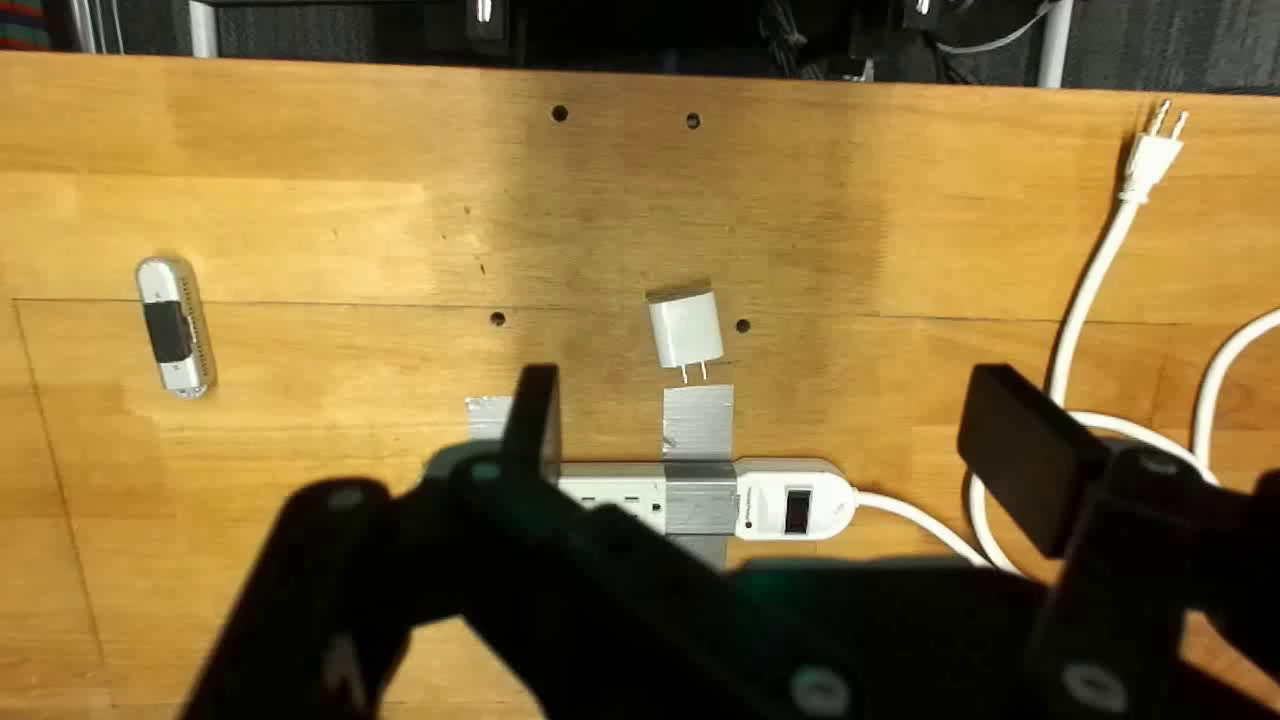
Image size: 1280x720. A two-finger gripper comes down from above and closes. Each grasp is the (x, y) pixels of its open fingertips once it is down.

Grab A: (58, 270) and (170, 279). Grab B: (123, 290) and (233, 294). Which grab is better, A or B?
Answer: B

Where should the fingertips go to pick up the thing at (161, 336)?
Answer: [[137, 320], [231, 315]]

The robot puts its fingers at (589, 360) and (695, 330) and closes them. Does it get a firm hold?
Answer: No

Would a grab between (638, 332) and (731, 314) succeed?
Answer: Yes

